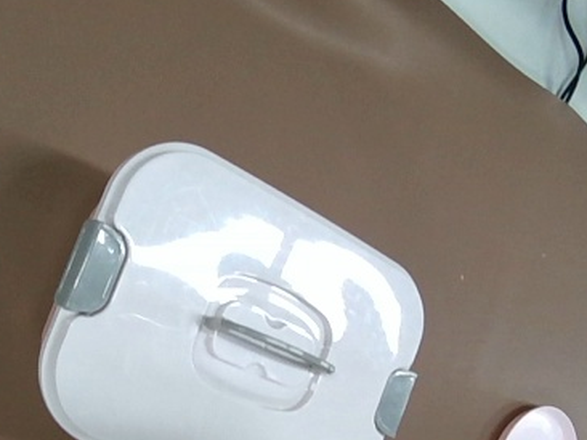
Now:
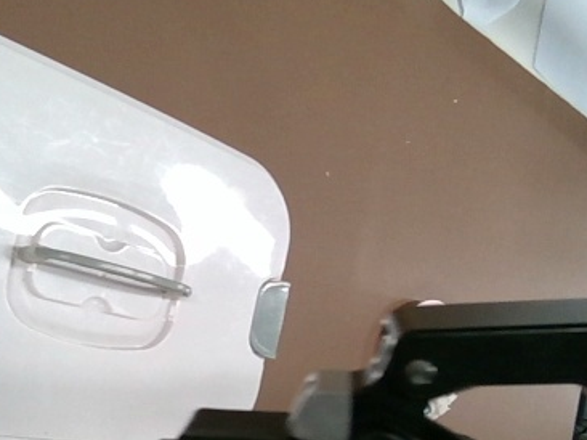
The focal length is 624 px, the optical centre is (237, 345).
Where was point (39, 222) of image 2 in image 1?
[224, 299]
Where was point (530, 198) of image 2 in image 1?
out of view
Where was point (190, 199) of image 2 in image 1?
[343, 294]
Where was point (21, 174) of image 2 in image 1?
[219, 261]
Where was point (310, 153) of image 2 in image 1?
[448, 257]
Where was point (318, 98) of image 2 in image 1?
[462, 210]
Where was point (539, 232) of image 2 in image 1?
out of view
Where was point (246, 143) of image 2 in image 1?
[392, 244]
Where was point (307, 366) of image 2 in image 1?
out of view
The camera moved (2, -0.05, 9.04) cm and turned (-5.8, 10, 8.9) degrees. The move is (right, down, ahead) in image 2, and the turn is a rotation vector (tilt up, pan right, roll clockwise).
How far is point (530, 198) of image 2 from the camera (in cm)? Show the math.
In image 1: out of view, so can't triangulate
Estimated depth ≈ 105.9 cm
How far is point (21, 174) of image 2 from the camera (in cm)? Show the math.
In image 1: (219, 261)
Lens distortion: small
With the camera's turn undone = (219, 261) rotated by (5.8, -10, -8.9) degrees = (89, 206)
Disparity in x = 89 − 21 = 68 px
Pixels from centre = 89 − 237 = -148 px
Depth = (focal length × move right − pixels from centre × move ahead) / disparity = (624 × 2 − (-148) × 9.04) / 68 = (1248 − (-1337.92)) / 68 = 2585.92 / 68 = 38.0 cm
